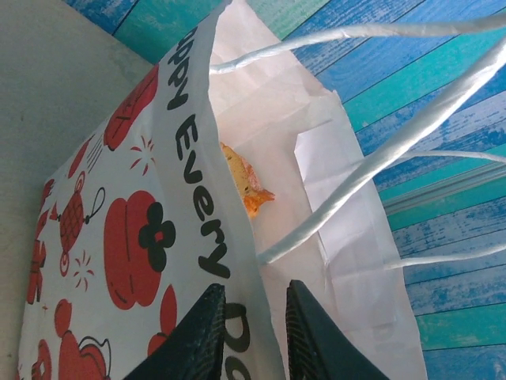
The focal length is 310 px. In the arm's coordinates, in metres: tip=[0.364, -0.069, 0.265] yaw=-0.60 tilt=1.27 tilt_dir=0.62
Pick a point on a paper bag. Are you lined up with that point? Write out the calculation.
Paper bag: at (143, 225)
Going straight down, the gripper lands at: (238, 302)
Gap right in the image ≈ -0.015 m
Gap up in the image ≈ 0.042 m
Image right, in the arm's axes = (cos(yaw), sin(yaw)) = (cos(-0.60), sin(-0.60)) = (0.825, -0.565)
Image up, in the arm's axes = (-sin(yaw), cos(yaw)) = (0.565, 0.825)
Move = gap right × image right + gap up × image up = -0.015 × (0.825, -0.565) + 0.042 × (0.565, 0.825) = (0.011, 0.043) m
New position = tip + move = (0.364, -0.069) + (0.011, 0.043) = (0.375, -0.026) m
Distance to move = √(0.011² + 0.043²) = 0.044 m
Lined up (within 0.02 m)? 0.044 ≥ 0.02, so no
